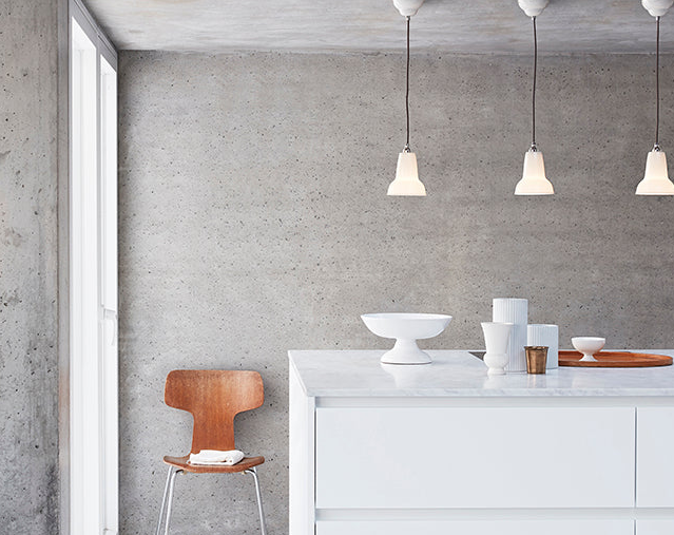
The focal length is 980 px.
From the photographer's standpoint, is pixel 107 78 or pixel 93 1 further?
pixel 107 78

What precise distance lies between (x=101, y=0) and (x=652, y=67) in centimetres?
266

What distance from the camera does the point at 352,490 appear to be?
9.60 ft

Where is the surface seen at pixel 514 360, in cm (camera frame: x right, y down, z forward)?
(60, 31, 328)

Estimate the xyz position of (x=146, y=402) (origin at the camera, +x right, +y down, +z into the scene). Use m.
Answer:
(-0.93, 0.66, 4.81)

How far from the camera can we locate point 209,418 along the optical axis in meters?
4.69

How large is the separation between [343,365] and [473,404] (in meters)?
0.65

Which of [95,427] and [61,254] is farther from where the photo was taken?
[95,427]

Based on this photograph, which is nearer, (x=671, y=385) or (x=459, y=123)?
(x=671, y=385)

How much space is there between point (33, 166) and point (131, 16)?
114 cm

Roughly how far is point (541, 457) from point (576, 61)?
8.16 ft

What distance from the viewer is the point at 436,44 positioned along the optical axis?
453 centimetres

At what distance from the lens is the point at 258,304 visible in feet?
15.7

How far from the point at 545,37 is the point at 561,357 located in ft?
4.83

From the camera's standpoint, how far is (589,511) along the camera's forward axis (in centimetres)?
295

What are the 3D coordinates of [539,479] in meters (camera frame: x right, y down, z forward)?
(0.61, 0.64, 2.93)

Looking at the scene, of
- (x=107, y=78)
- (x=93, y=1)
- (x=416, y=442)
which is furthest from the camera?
(x=107, y=78)

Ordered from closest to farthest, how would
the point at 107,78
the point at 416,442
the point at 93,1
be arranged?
the point at 416,442, the point at 93,1, the point at 107,78

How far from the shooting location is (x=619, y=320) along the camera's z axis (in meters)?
4.80

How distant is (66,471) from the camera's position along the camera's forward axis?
3.22 metres

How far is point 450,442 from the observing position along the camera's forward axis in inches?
115

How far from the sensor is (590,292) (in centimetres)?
480

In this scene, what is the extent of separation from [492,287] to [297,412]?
166 cm
